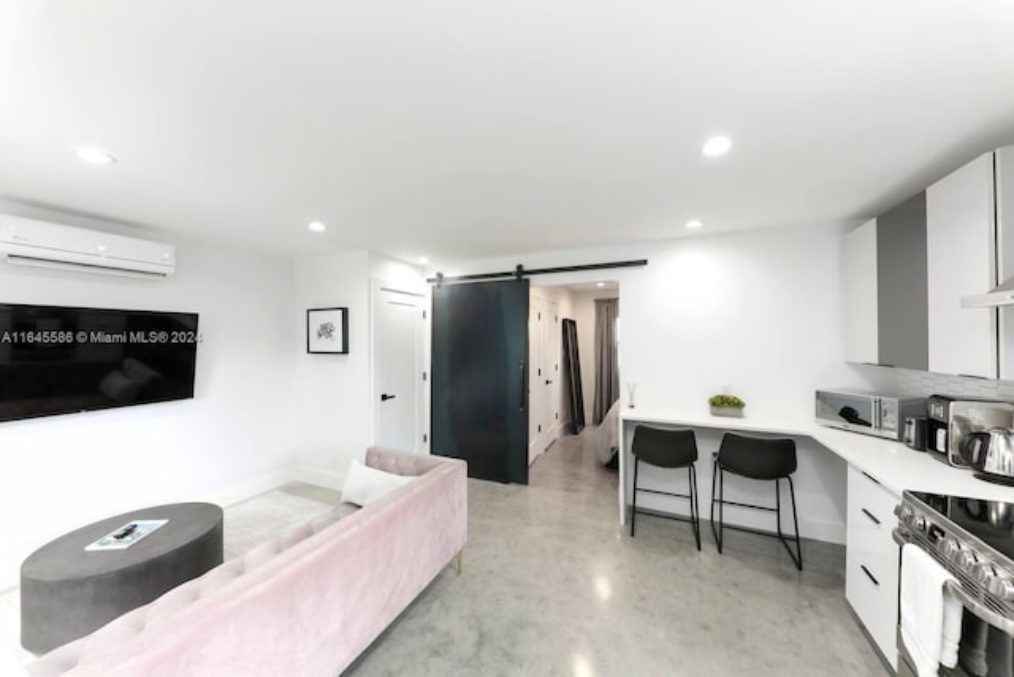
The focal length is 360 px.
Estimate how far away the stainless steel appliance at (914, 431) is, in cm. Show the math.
Edges: (915, 416), (915, 450)
Actual size ≈ 19.3 cm
Apparent size = 450 - 416 = 34 px
Depth = focal length × actual size / apparent size = 360 × 19.3 / 34 = 204.4 cm
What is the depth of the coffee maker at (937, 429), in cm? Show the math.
Edges: (939, 394), (938, 458)
Actual size ≈ 35.2 cm
Apparent size = √((939 - 938)² + (458 - 394)²) = 64 px
Depth = focal length × actual size / apparent size = 360 × 35.2 / 64 = 198.0 cm
